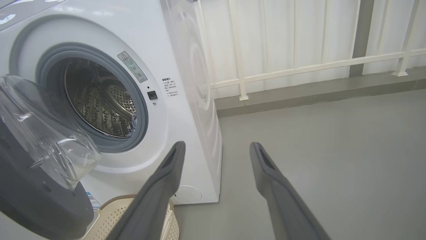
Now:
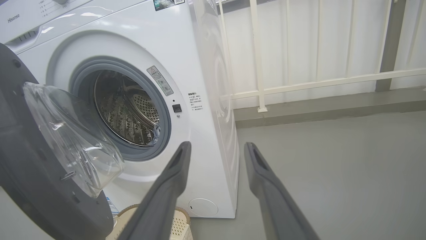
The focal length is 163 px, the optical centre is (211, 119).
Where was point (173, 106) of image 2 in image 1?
[148, 93]
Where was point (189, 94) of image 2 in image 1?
[163, 80]
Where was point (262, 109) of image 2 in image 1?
[243, 97]
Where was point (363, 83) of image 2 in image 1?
[337, 70]
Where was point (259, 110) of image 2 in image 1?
[240, 98]
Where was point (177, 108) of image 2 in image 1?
[152, 95]
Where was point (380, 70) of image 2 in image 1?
[353, 56]
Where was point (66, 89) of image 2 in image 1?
[33, 79]
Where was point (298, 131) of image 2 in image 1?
[278, 117]
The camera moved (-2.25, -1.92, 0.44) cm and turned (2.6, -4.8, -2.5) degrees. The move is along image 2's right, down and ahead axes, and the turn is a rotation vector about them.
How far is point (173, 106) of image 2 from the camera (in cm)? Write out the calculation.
In image 1: (148, 93)
Lens distortion: small
Without the rotation = (148, 93) rotated by (-2.6, 4.8, 2.5) degrees = (165, 99)
Shift in x = 165 - 173 = -8 px, too small to triangulate
Estimated depth ≈ 42.7 cm
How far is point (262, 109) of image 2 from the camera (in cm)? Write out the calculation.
In image 1: (243, 97)
Lens distortion: small
Without the rotation = (243, 97) rotated by (-2.6, 4.8, 2.5) degrees = (258, 106)
Shift in x = 258 - 262 = -4 px, too small to triangulate
Estimated depth ≈ 114.2 cm
